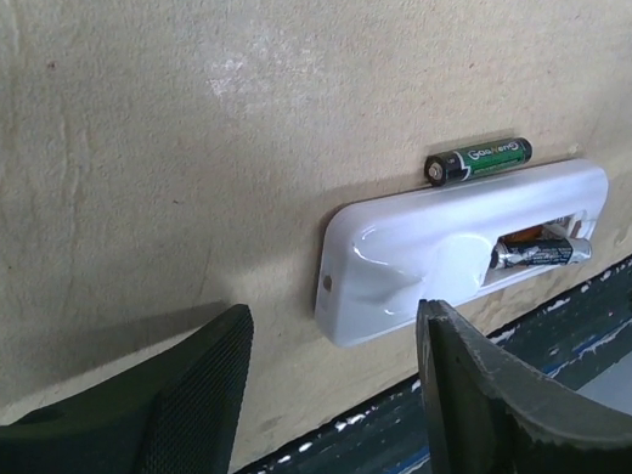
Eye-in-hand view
Can you tell how far pixel (490,16) is from the camera? Give it in meters.
0.147
Are the camera and pixel (390,275) separated by more than 0.1 m? True or false?
True.
Estimate the distance that separates pixel (50,214) and pixel (421,463). Give it in meters.
0.231
Is pixel (413,35) further back in the scene than pixel (225,66)? True or false?
True.
From the camera's point of view, is pixel (421,463) more than 0.2 m away? True or false?
True.
If I'm looking through this camera, how far away is pixel (84,443)? Give it in meters.
0.065
i need the depth for pixel (50,214)
Give it in meters.
0.114
